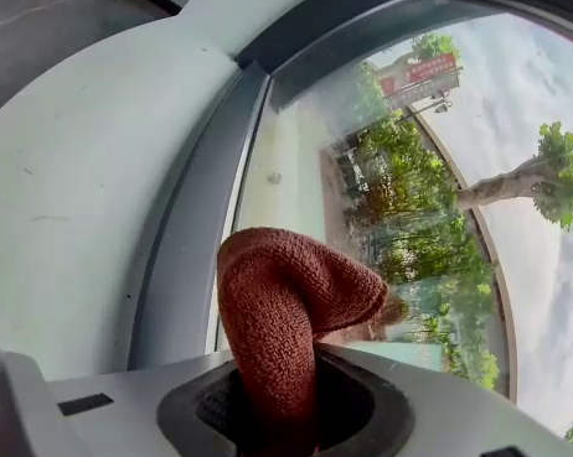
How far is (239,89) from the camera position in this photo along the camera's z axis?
407 mm

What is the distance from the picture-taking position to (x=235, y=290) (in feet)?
0.24

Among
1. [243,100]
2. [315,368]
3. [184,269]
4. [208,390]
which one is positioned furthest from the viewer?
[243,100]

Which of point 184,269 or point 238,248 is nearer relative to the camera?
point 238,248

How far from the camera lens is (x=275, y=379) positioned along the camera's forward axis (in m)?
0.06

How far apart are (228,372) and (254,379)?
1.2cm

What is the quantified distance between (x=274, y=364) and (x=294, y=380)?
12 mm

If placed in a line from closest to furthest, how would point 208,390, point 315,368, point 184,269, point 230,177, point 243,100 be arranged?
point 208,390
point 315,368
point 184,269
point 230,177
point 243,100

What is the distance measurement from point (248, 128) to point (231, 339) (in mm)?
395

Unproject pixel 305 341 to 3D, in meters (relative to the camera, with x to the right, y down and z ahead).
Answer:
(0.008, 0.049, 0.072)

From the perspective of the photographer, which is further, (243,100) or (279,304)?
(243,100)

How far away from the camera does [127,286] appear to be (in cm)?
17.6

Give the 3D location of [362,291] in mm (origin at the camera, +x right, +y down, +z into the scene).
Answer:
(38, 31, 85)

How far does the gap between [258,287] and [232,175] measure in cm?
25.0

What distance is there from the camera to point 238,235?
0.306ft

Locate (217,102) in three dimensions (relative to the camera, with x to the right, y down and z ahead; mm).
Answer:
(-166, -311, 407)

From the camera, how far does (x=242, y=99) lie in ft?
1.30

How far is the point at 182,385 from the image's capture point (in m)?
0.05

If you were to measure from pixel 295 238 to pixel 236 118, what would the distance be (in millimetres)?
369

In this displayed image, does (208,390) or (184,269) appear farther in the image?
(184,269)

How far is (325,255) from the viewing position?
89 millimetres

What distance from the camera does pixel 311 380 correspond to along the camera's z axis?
0.218ft
